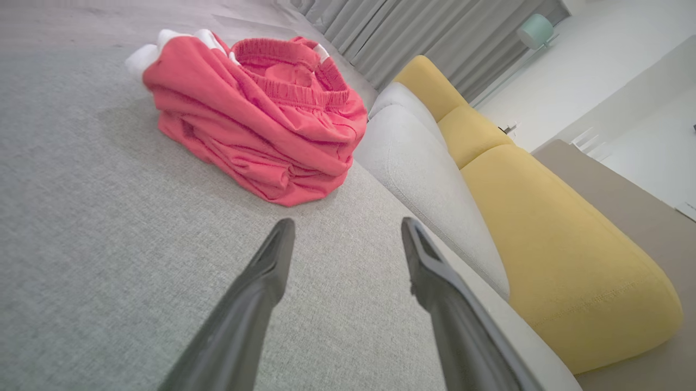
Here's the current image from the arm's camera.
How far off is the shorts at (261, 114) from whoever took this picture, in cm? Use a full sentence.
The camera is separated from the shorts at (261, 114) by 19.8 cm.
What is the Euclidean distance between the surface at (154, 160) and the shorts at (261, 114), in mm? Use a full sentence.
Measured in 3D, the distance from the surface at (154, 160) to the shorts at (261, 114) is 83 mm.
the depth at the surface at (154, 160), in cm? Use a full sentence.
The range from the camera to the surface at (154, 160) is 18.7 cm.
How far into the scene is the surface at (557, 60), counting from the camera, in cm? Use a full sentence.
The surface at (557, 60) has a depth from the camera of 234.8 cm.
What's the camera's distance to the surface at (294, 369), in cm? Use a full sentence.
Seen from the camera, the surface at (294, 369) lies at a depth of 16.6 cm.
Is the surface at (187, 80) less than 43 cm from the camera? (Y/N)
Y
